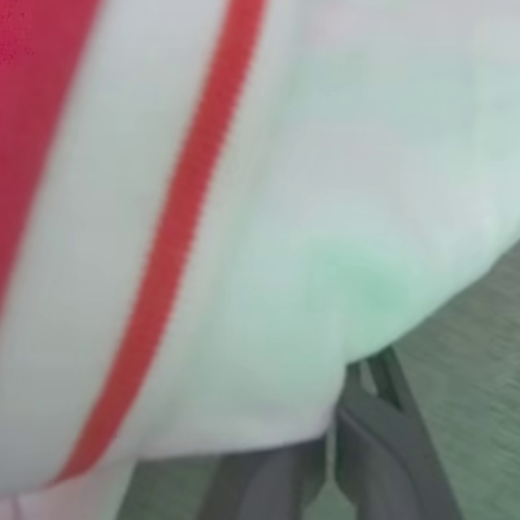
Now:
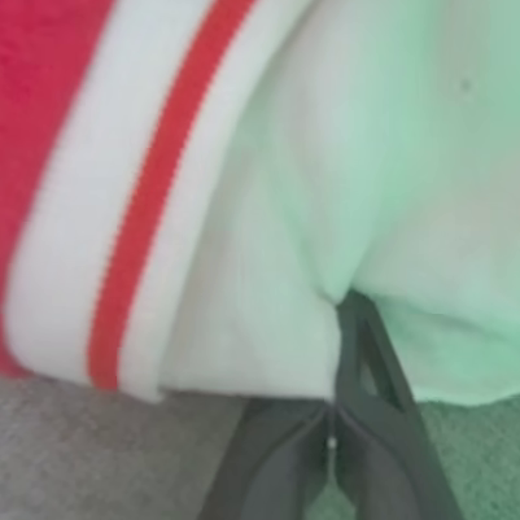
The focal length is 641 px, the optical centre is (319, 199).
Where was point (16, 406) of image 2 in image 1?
out of view
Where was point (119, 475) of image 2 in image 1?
out of view
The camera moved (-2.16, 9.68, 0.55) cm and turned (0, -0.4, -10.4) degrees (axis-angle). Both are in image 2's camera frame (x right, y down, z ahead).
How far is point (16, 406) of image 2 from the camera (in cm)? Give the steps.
Match in image 1: out of view, so can't triangulate
Depth ≈ 10.2 cm
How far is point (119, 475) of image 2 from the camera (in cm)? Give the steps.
Match in image 1: out of view, so can't triangulate
Depth ≈ 10.3 cm
